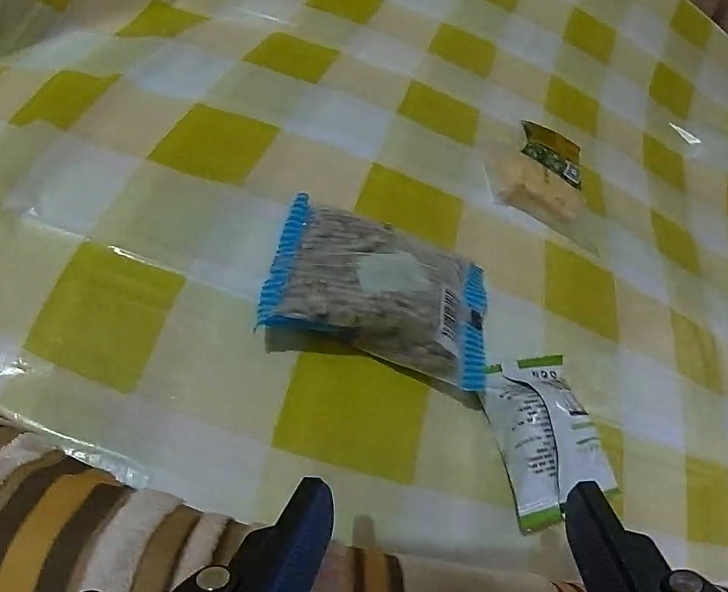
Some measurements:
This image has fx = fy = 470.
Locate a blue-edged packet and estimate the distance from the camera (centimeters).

[372, 291], 19.1cm

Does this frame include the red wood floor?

no

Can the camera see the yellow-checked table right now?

yes

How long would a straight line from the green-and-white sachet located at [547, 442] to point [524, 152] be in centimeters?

21.1cm

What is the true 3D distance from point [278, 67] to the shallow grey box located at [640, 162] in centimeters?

shallow grey box not found

